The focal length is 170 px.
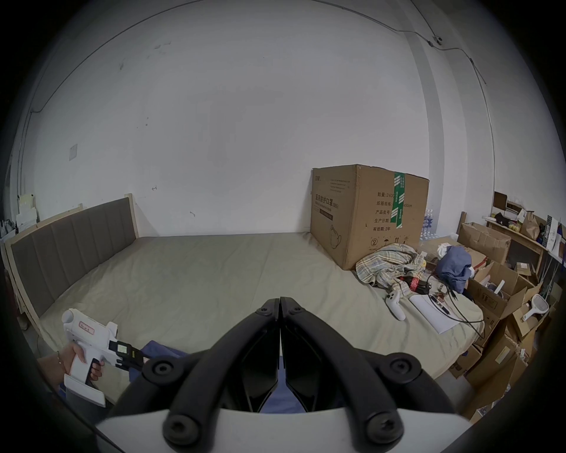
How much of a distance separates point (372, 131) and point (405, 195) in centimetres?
82.8

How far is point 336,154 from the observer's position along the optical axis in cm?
120.5

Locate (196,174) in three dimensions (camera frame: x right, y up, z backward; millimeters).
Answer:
(-651, 393, -1116)

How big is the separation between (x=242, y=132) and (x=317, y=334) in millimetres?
1289

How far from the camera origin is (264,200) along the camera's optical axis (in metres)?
1.238

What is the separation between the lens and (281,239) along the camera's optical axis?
3.773 ft

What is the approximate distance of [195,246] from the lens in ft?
3.222

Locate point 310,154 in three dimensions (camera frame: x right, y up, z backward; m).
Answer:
(0.204, 0.550, -1.181)

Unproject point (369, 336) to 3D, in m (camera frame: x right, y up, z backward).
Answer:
(0.242, -0.308, -0.367)

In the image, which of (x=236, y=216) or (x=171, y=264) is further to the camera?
(x=236, y=216)

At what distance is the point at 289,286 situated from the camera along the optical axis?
623 millimetres

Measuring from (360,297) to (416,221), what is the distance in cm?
59.1

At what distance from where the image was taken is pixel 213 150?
1.085 meters

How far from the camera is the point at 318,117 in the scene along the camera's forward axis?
1.103 metres

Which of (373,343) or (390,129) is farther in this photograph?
(390,129)

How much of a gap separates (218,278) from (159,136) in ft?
4.026

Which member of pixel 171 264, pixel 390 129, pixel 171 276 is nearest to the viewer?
pixel 171 276

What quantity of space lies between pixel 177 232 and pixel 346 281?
4.205ft

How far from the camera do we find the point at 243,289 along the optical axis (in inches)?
23.41

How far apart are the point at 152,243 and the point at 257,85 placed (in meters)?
1.422

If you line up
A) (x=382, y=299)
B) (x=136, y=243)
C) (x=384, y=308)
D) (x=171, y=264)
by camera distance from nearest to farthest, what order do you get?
(x=384, y=308)
(x=382, y=299)
(x=171, y=264)
(x=136, y=243)

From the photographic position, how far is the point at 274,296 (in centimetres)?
56.6

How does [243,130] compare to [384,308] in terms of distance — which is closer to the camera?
[384,308]
